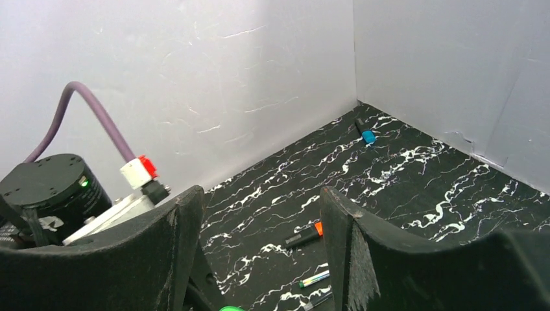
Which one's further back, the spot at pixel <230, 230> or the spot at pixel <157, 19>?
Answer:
the spot at pixel <230, 230>
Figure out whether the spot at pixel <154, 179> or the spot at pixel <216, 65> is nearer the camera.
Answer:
the spot at pixel <154, 179>
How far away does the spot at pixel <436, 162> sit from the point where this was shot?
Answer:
approximately 64.5 cm
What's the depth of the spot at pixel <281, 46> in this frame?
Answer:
approximately 68.2 cm
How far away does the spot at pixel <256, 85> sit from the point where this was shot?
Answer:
approximately 69.9 cm
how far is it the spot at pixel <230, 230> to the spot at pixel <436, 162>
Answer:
approximately 49.5 cm
